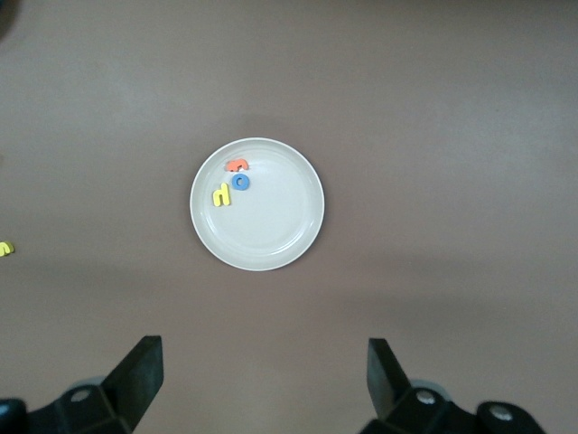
Query: I need the width of the plate located at 267,225. [centimeters] A rough figure will do.
Result: 20 centimetres
Query: So how far away from us is the plate located at 267,225 in this picture, in centimeters? A rough figure will do.
Result: 54 centimetres
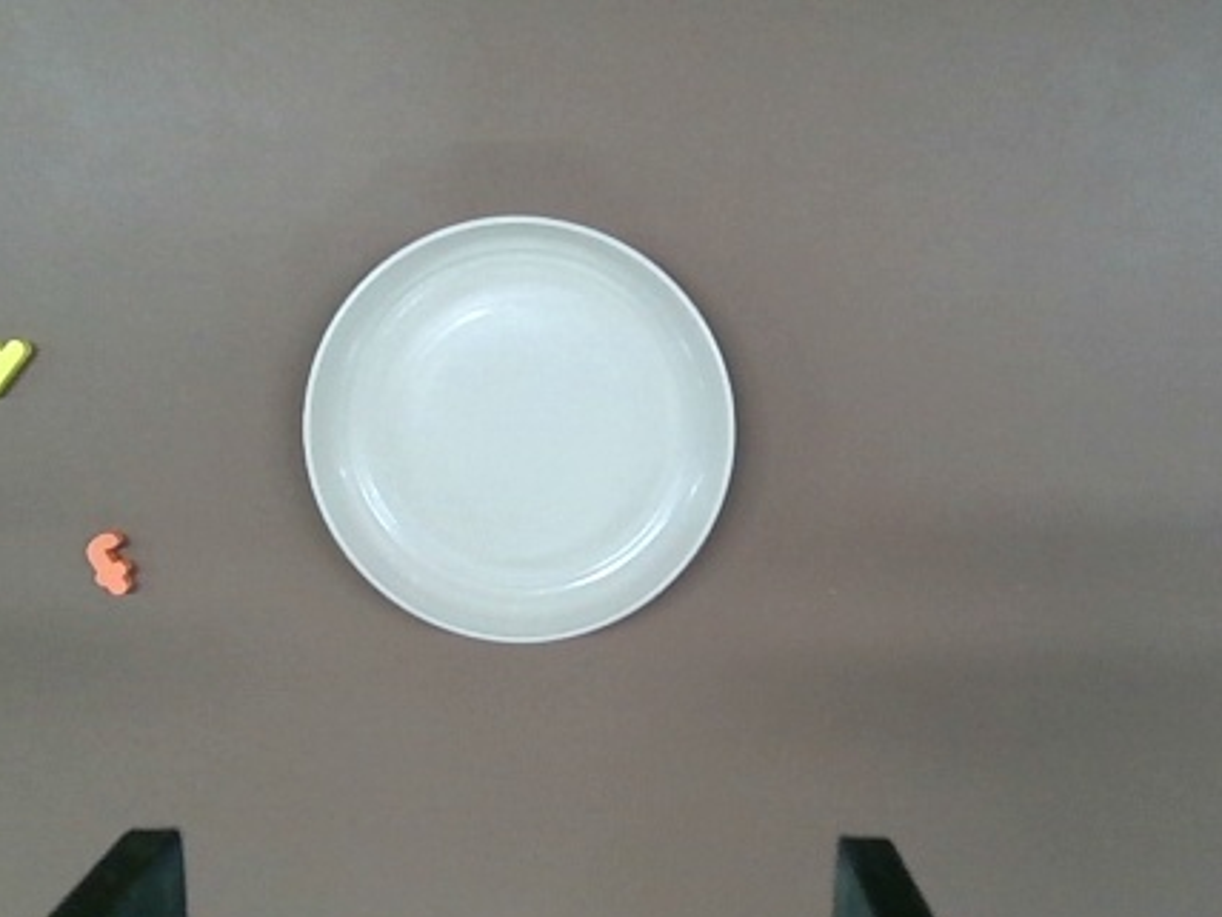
Query: So how far away from us is the plate located at 518,389 in this picture, in centimeters? A rough figure will do.
Result: 53 centimetres
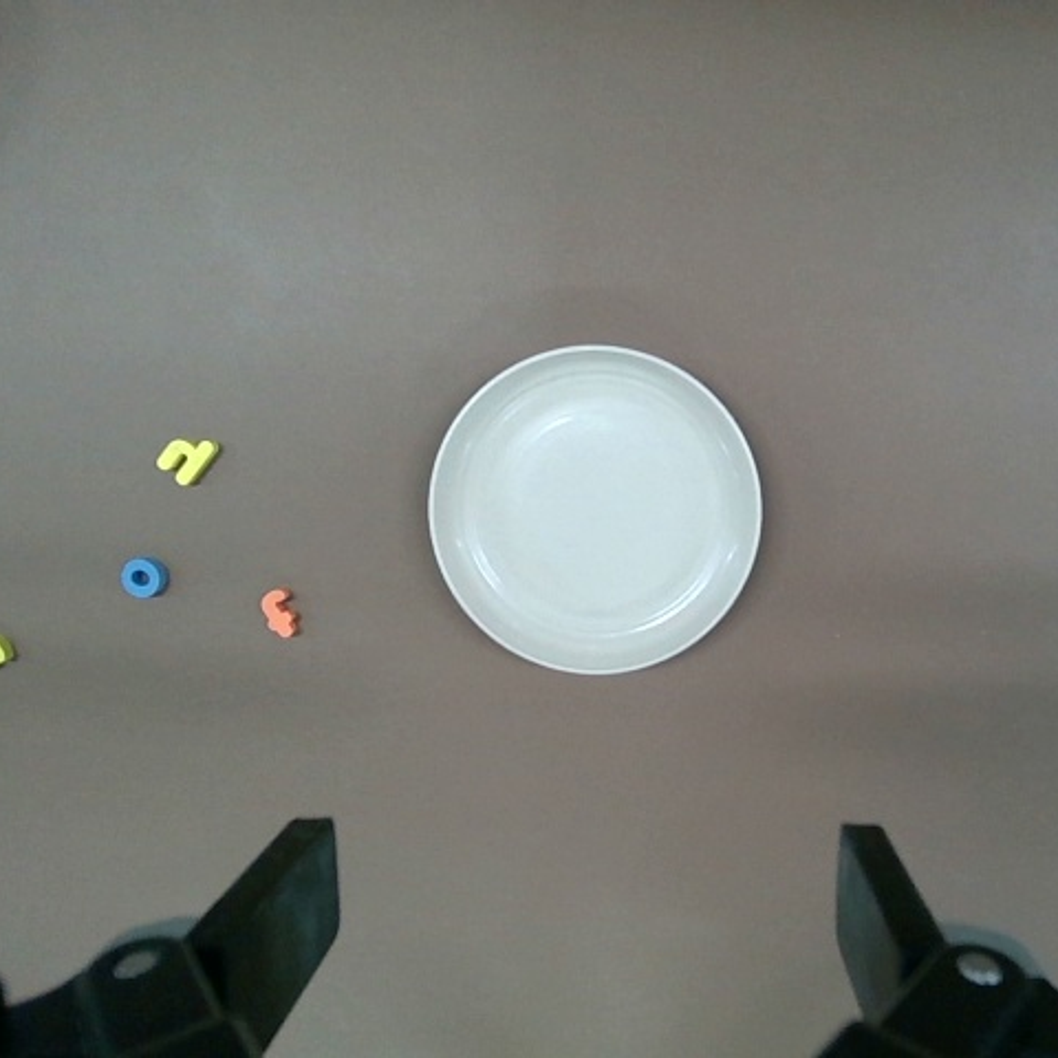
Query: So how far away from us is the plate located at 594,483 in this picture, in centimeters? A rough figure will do.
Result: 53 centimetres
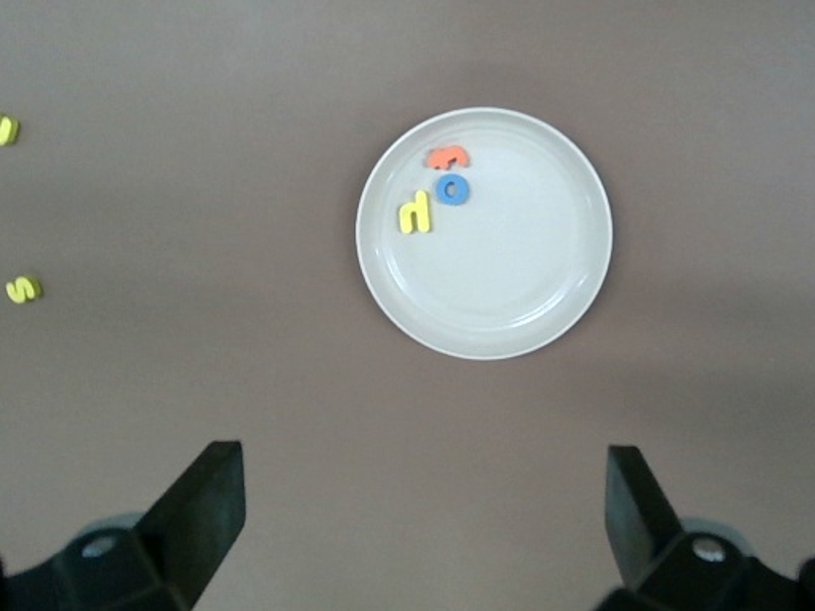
Query: So how far away from us is the plate located at 484,235 in this picture, in centimeters? A rough figure will do.
Result: 50 centimetres
